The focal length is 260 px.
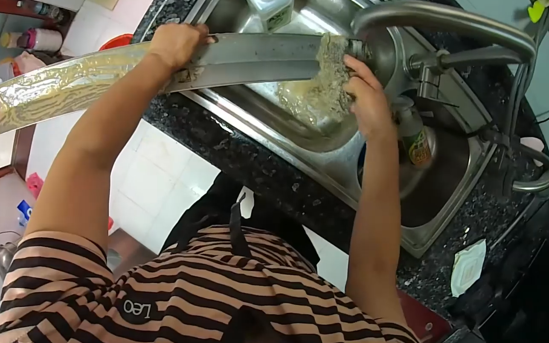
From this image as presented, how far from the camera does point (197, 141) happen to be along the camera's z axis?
0.52 meters

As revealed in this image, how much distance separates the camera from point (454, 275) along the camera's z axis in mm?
570

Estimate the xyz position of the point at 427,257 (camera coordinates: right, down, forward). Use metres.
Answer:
(0.414, 0.217, 0.580)

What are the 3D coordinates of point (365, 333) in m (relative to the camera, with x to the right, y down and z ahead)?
(0.096, 0.155, 0.211)

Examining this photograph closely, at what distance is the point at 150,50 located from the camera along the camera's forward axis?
375 millimetres

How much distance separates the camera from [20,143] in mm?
1355

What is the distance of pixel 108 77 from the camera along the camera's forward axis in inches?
16.20

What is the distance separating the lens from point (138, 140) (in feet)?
4.38

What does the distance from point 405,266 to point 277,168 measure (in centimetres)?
43.0

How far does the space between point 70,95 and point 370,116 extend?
21.30 inches

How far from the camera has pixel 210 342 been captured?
17.4cm

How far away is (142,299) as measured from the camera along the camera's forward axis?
0.19 meters

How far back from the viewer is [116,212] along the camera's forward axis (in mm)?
1471

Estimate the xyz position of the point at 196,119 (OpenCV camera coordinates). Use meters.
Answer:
(-0.156, -0.107, 0.506)
